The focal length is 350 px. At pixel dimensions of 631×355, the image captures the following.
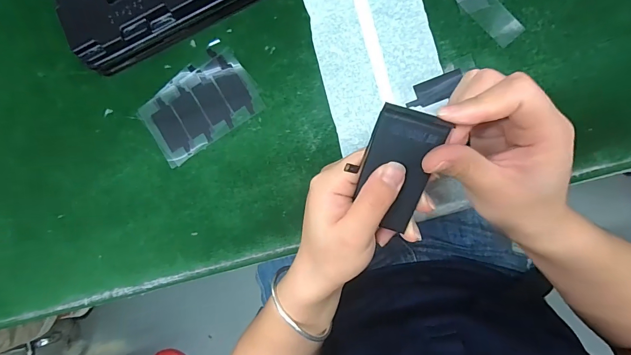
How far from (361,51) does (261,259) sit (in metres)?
0.187

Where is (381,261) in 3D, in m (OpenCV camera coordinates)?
(0.087, 0.111, 0.463)

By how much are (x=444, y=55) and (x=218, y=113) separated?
18.9cm

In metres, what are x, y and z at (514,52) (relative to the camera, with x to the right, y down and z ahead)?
(0.152, -0.096, 0.269)

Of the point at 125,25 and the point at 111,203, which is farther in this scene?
the point at 111,203

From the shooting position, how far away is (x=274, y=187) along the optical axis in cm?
28.8

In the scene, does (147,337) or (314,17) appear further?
(147,337)

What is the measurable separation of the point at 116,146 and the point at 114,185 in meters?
0.034

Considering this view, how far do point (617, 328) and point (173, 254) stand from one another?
356 millimetres

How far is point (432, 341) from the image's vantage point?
28.9 cm

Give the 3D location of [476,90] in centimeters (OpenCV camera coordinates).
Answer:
(8.6, -4.7, 18.9)

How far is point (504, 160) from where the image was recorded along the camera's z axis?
195 millimetres

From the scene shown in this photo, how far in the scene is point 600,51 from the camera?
262 mm

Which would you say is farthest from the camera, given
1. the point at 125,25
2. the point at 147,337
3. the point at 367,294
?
the point at 147,337

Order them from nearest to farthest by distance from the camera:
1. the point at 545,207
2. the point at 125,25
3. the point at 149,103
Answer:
1. the point at 545,207
2. the point at 125,25
3. the point at 149,103

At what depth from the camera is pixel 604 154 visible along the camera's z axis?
0.258 metres

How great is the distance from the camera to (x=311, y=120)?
0.940 ft

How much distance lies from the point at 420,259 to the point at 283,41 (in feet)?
1.042

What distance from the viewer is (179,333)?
1.429m

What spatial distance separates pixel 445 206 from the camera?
0.271 m

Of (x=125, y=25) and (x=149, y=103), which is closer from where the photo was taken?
(x=125, y=25)

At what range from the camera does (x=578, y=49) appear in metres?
0.264

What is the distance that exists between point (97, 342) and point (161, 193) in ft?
4.060
